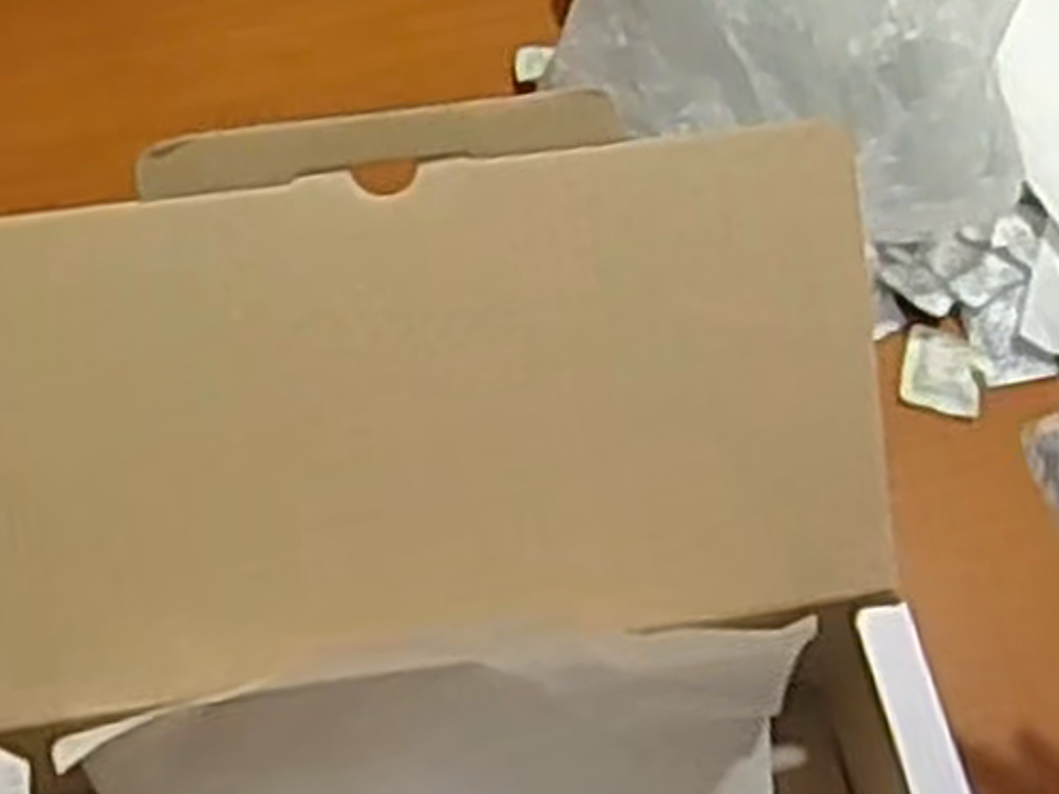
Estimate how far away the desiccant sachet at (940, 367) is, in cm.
64.0
